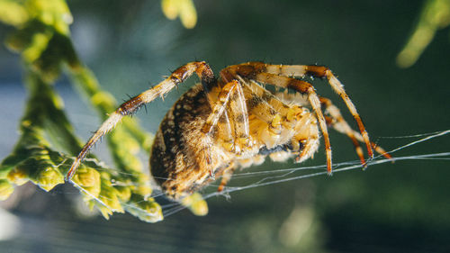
Q1. Please estimate how far the surface at (178, 169) lies from the spider located at (237, 123).
A1. 0.6 cm

Q2. How far is the spider located at (237, 123) from where the picture was taken?
A2. 2.9 cm

Q3. how far apart the surface at (35, 92) and the surface at (283, 110)
A3. 2.4 cm

Q4. Estimate the distance from the camera to the surface at (283, 112).
A4. 2.9 cm

